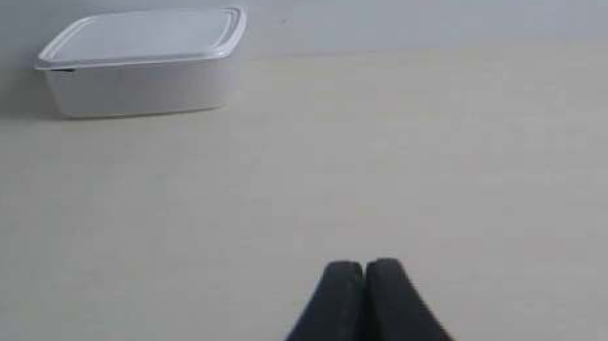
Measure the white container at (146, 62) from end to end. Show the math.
Physical size ≈ 17.8 cm
Edge pixels: (38, 69), (232, 58)
Apparent size = √((232 − 38)² + (69 − 58)²) = 194 px
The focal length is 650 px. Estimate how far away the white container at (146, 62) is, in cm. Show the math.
Depth = focal length × physical size / apparent size = 650 × 17.8 / 194 = 59.6 cm
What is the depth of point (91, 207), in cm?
49.9
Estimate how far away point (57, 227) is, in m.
0.481
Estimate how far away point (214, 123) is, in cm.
60.2
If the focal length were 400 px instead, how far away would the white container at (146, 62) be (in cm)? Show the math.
Depth = focal length × physical size / apparent size = 400 × 17.8 / 194 = 36.7 cm
